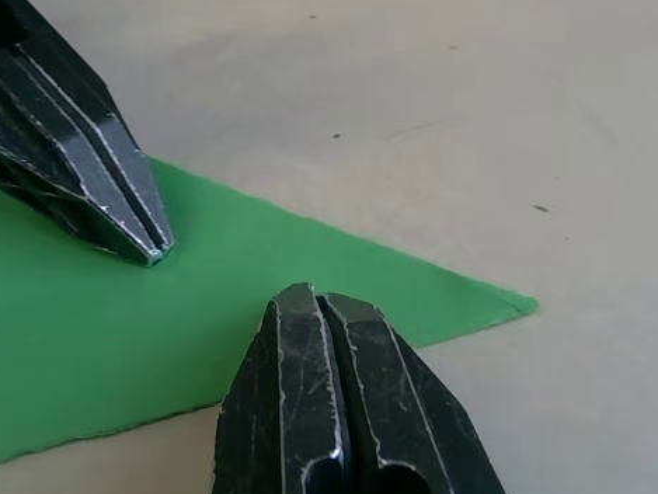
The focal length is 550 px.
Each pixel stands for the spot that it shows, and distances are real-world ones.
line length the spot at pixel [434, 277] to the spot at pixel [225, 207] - 4.9 centimetres
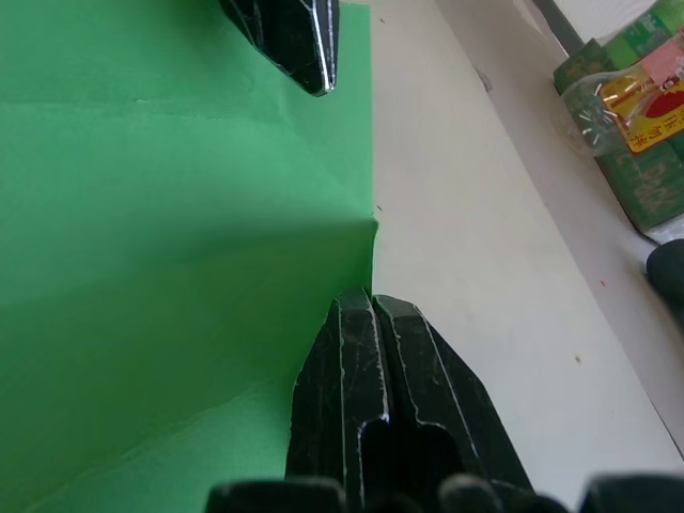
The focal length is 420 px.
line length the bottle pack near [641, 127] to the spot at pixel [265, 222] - 32.9 centimetres
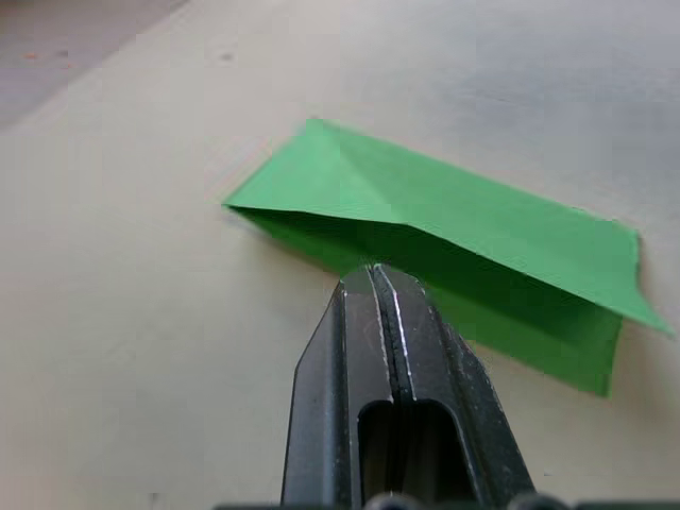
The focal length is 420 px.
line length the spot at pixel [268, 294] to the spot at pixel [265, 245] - 1.7 centimetres
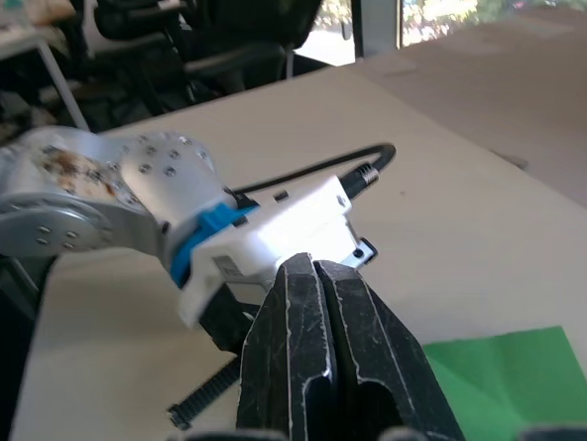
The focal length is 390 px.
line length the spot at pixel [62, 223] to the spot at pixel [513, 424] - 23.1 centimetres
